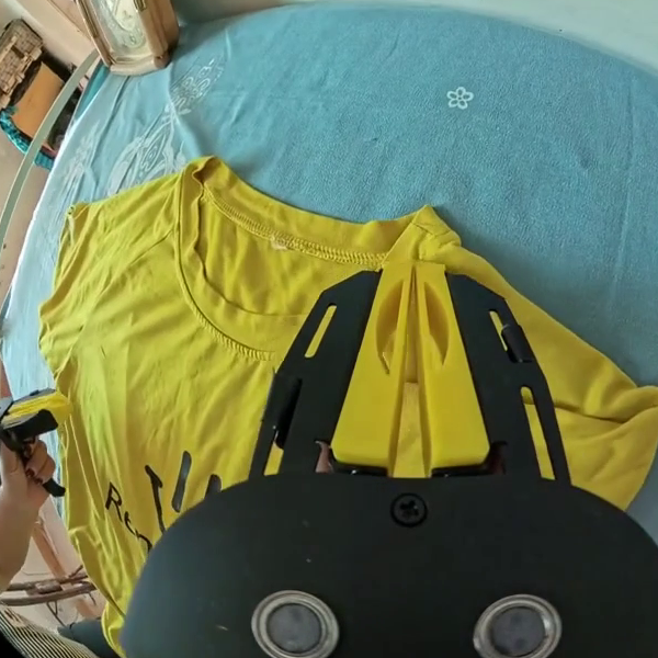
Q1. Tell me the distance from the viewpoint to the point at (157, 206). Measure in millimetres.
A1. 359 millimetres.

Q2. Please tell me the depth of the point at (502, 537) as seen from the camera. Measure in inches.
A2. 1.7 inches.

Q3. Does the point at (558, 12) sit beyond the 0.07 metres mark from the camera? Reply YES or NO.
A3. YES.

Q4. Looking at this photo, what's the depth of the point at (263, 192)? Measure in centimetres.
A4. 29.0 centimetres.

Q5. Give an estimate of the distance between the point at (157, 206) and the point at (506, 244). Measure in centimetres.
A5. 40.7 centimetres.

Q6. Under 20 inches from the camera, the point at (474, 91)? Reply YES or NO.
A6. YES.

